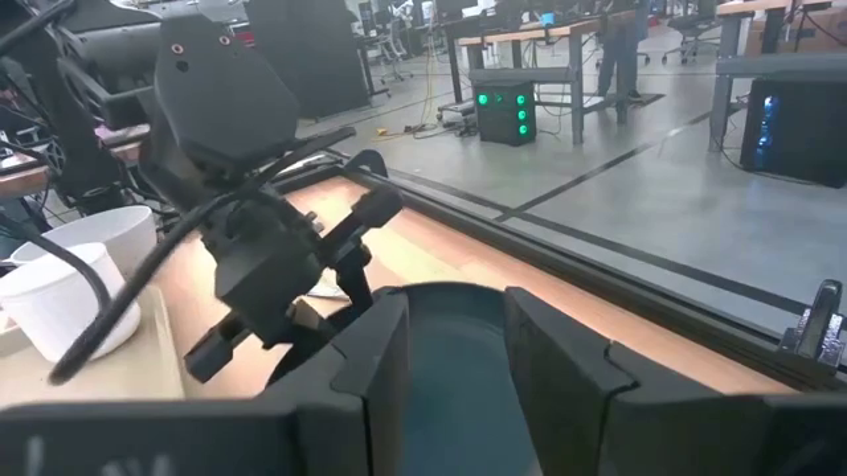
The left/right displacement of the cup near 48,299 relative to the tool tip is 13 in to the left.
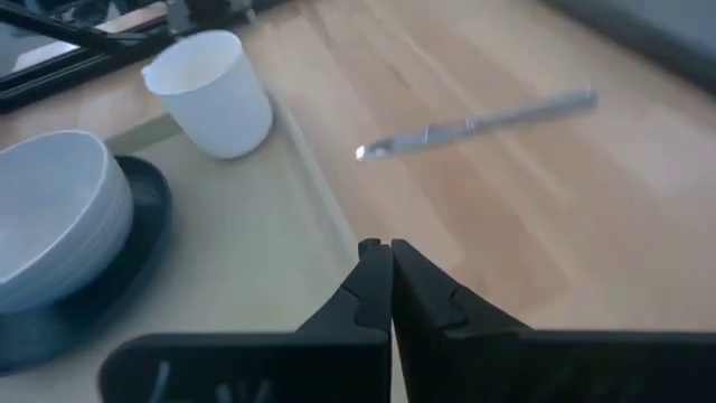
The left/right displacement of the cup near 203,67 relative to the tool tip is 6 in to the left.
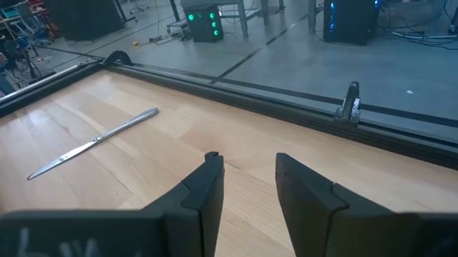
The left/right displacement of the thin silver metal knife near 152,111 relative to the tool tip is 6 in to the left.
